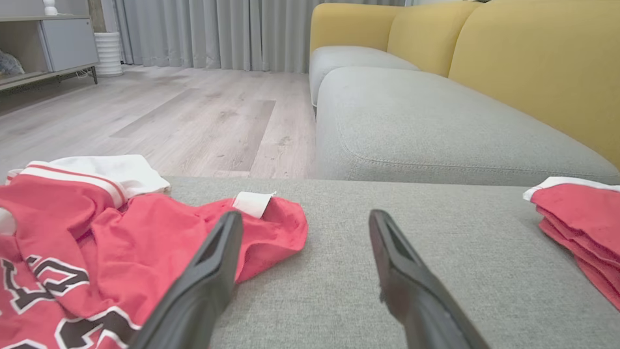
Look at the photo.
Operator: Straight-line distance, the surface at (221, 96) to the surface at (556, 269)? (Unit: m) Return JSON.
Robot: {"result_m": 2.361}
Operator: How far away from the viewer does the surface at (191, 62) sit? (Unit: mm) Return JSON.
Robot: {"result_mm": 3509}
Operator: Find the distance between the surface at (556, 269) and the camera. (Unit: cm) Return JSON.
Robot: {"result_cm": 23.8}
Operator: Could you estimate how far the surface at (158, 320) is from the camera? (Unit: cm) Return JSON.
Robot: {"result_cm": 6.0}
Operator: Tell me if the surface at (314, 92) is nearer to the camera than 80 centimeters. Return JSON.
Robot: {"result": false}
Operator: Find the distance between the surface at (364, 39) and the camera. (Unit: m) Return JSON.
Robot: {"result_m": 2.607}
